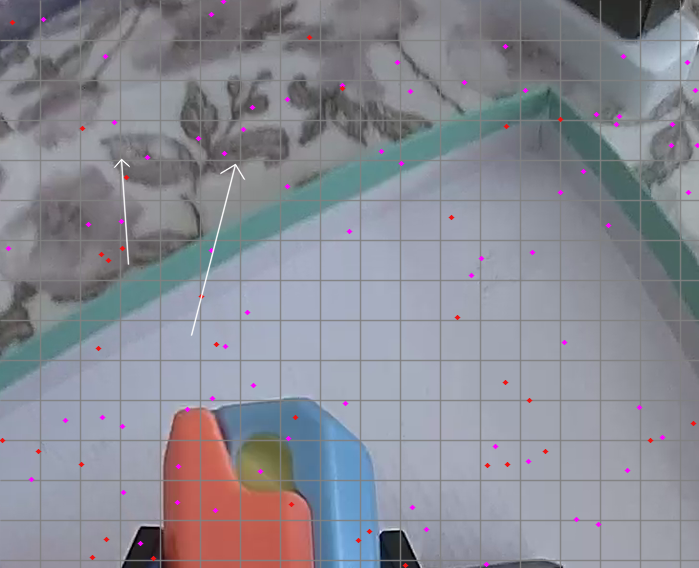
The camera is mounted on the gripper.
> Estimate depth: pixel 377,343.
It's roughly 19.0 cm from the lens.
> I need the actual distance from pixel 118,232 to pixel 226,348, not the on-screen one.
About 7.6 cm.
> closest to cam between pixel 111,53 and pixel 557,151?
Pixel 557,151 is in front.
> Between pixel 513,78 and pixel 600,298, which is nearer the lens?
Pixel 600,298 is in front.
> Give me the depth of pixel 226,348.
Around 19.6 cm.
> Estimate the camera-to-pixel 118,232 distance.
About 22.8 cm from the camera.
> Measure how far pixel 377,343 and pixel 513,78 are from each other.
approx 13.1 cm
